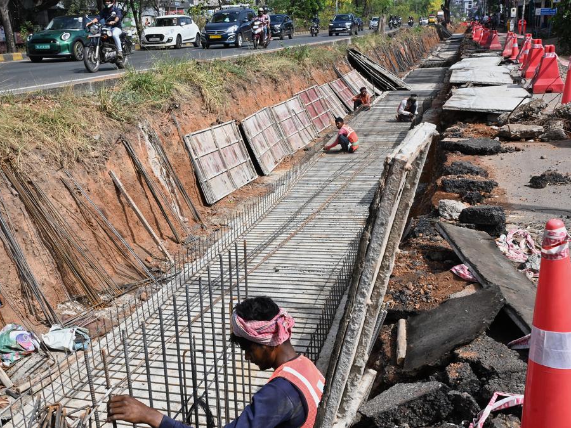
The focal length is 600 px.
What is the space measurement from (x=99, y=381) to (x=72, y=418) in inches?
78.7

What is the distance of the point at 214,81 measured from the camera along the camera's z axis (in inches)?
479

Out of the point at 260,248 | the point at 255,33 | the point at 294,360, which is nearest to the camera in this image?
the point at 294,360

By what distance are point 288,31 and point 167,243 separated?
29016 mm

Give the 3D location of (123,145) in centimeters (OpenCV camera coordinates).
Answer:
(-234, -99, 860)

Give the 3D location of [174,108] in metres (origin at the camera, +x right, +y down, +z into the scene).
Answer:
(-1.96, -1.85, 10.50)

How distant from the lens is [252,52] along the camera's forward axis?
1706 centimetres

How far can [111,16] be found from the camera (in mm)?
13229

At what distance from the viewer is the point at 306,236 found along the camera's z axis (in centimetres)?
853

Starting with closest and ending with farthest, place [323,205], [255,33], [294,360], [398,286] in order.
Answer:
[294,360] < [398,286] < [323,205] < [255,33]

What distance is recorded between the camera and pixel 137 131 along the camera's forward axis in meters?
9.14

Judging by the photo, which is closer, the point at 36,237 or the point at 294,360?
the point at 294,360

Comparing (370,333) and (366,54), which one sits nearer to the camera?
(370,333)

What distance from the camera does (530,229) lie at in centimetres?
598

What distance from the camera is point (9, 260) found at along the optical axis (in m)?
6.00

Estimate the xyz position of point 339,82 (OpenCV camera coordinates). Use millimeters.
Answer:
(1846, -4526, 20588)

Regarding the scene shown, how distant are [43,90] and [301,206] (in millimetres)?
4427

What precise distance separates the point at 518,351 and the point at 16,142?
19.0 ft

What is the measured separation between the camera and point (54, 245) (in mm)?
6487

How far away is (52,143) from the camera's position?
7.36 metres

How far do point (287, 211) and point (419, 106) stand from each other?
36.5 ft

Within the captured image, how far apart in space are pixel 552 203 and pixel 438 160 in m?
3.39

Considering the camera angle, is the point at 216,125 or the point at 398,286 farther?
the point at 216,125
